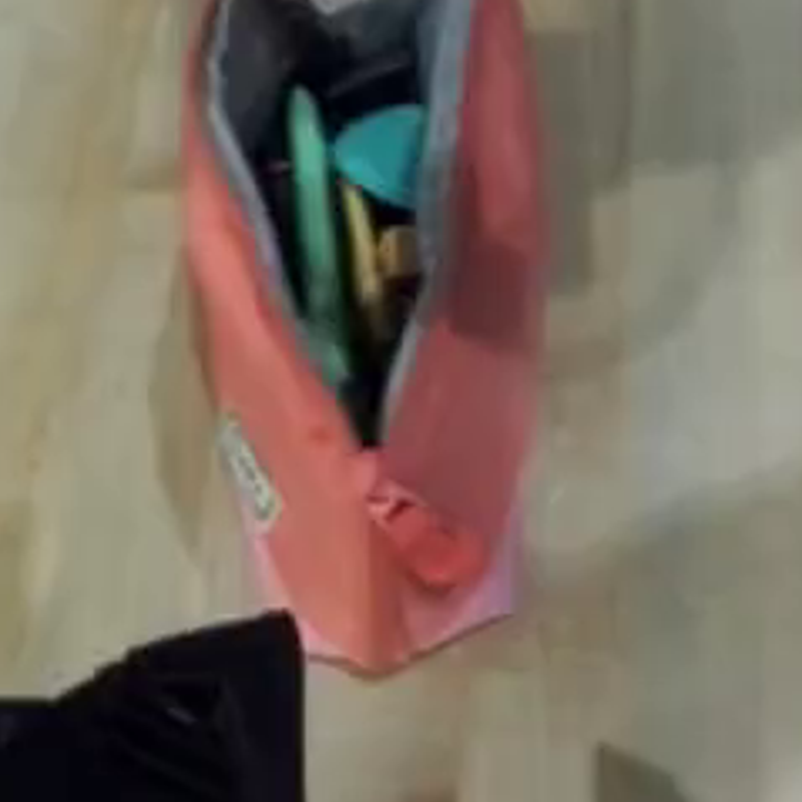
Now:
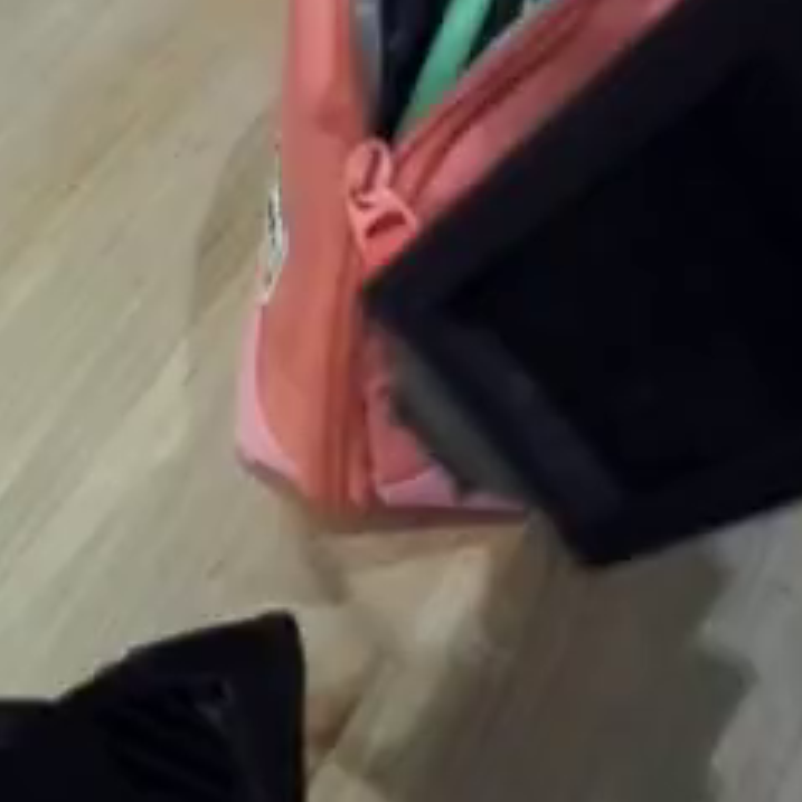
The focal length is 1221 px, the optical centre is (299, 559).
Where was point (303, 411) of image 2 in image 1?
[351, 624]
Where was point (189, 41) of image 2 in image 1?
[63, 293]
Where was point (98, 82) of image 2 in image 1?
[6, 359]
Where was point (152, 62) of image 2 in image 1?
[42, 323]
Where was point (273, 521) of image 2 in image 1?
[332, 689]
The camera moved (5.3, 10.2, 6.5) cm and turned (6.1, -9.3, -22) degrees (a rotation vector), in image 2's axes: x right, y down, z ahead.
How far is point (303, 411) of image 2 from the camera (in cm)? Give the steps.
Same point in image 1: (351, 624)
Lens distortion: small
Without the rotation = (351, 624) rotated by (-6.1, 9.3, 22) degrees = (495, 809)
Shift in y = 809 - 411 = 398 px
Pixels from centre = 809 - 559 = 250 px
Depth = (focal length * move down - pixels from centre * move ahead) / shift = (1221 * 10.2 - 250 * 6.5) / 398 = (12454.2 - 1625) / 398 = 10829.2 / 398 = 27.2 cm
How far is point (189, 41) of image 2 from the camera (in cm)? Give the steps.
Same point in image 1: (63, 293)
Lens distortion: small
Without the rotation = (63, 293) rotated by (-6.1, 9.3, 22) degrees = (350, 397)
Shift in y = 397 - 41 = 356 px
Pixels from centre = 397 - 559 = -162 px
Depth = (focal length * move down - pixels from centre * move ahead) / shift = (1221 * 10.2 - (-162) * 6.5) / 356 = (12454.2 - (-1053)) / 356 = 13507.2 / 356 = 37.9 cm
